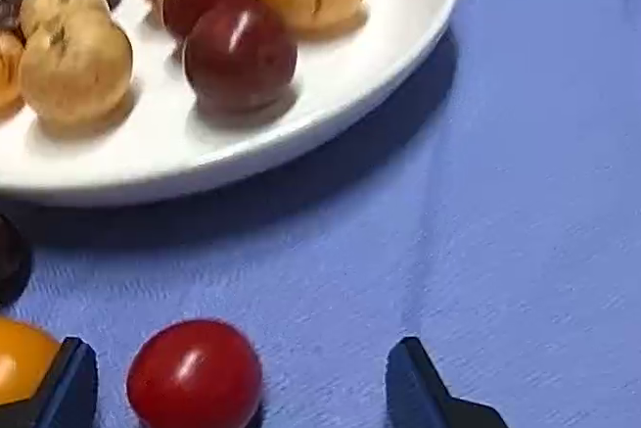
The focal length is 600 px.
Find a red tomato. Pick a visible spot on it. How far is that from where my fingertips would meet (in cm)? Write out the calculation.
Where the fingertips would meet: at (244, 367), depth: about 12.9 cm
Red tomato: at (196, 387), depth: about 13.2 cm
Ahead = object depth - fingertip depth = 13.2 - 12.9 = 0.3 cm
Right of the fingertips: about -1.1 cm
Down from the fingertips: about 0.6 cm
Distance = sqrt(ahead^2 + right^2 + down^2) = sqrt(0.3^2 + (-1.1)^2 + 0.6^2) = 1.3 cm
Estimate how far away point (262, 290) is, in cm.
17.6
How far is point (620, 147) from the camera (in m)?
0.185
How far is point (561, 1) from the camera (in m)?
0.254
